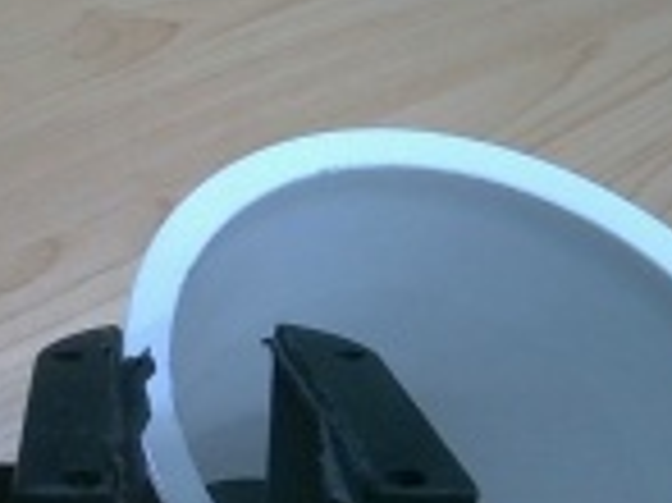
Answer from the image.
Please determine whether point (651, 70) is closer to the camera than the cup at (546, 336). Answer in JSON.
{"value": false}
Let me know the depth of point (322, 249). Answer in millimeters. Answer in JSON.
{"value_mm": 142}
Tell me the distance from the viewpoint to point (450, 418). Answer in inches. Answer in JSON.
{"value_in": 6.8}
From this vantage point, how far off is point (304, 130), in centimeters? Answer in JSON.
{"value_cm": 29.5}
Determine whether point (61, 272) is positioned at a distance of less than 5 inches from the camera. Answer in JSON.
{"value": false}
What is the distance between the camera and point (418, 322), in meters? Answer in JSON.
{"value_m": 0.164}
